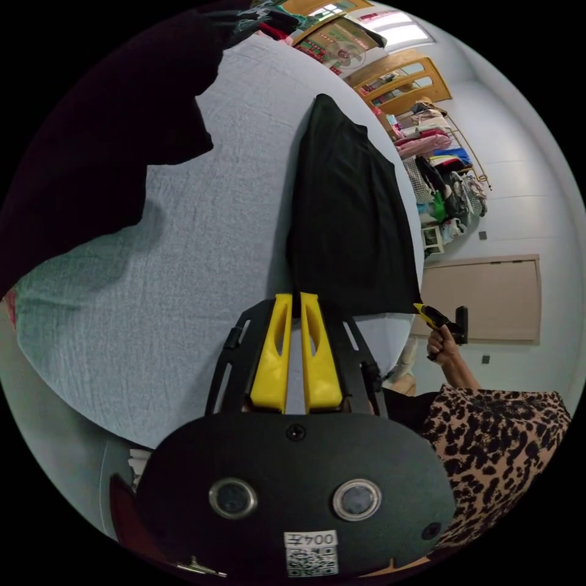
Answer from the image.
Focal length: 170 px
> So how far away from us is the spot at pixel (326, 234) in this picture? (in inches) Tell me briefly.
Somewhere near 10.0 in.
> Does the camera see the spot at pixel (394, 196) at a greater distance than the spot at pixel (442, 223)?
No.
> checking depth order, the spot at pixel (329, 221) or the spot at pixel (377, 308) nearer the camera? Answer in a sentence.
The spot at pixel (329, 221) is closer.
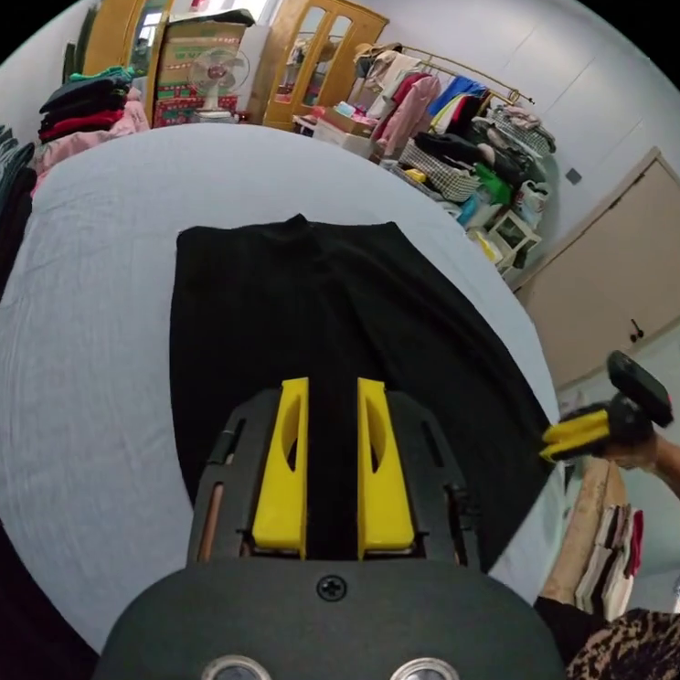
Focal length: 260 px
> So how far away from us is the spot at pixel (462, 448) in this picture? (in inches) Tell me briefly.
Somewhere near 11.1 in.
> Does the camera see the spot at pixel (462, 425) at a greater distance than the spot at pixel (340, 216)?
No.
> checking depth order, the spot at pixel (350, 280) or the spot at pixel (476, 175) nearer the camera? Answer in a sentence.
The spot at pixel (350, 280) is closer.
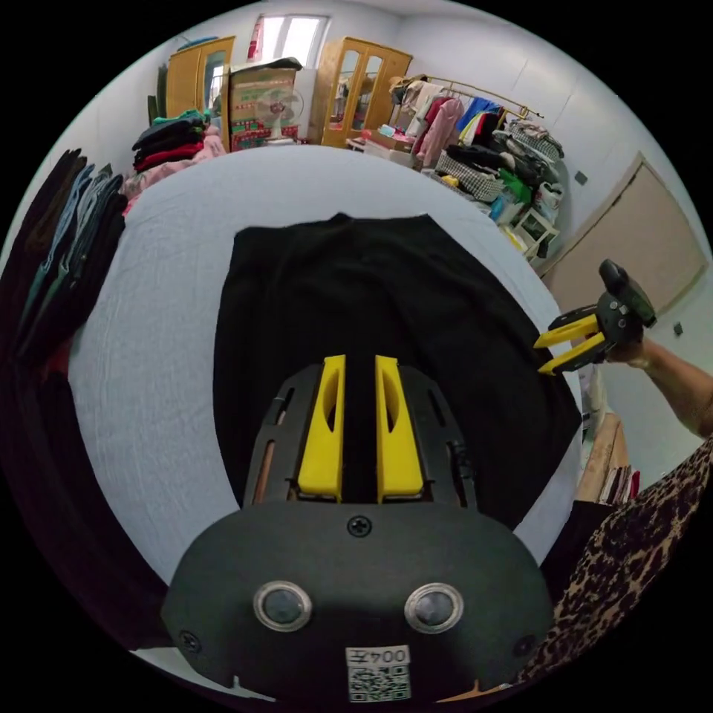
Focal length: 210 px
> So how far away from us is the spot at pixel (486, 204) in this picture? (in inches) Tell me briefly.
Somewhere near 48.1 in.
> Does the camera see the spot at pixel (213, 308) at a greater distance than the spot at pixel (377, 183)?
No.
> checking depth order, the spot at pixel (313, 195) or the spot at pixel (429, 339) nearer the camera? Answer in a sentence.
The spot at pixel (429, 339) is closer.
